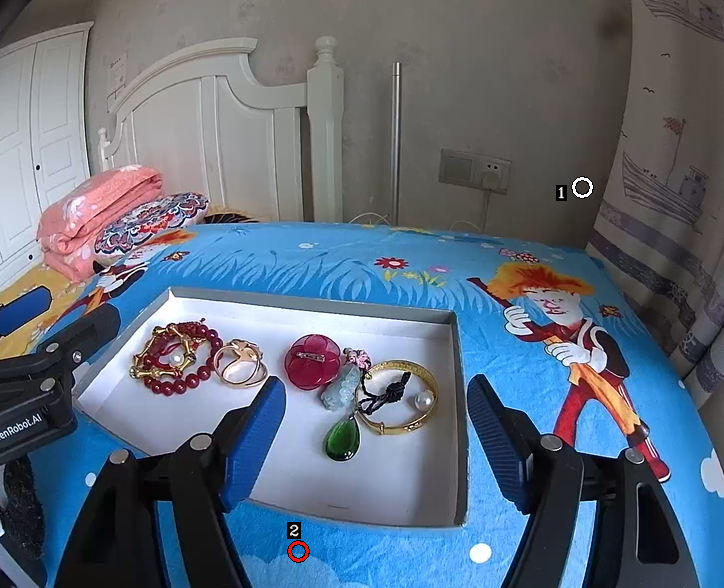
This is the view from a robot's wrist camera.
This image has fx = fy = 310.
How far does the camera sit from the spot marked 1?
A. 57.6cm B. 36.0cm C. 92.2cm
A
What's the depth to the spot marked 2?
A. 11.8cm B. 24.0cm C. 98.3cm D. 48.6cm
A
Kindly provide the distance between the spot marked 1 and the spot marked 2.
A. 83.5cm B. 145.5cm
A
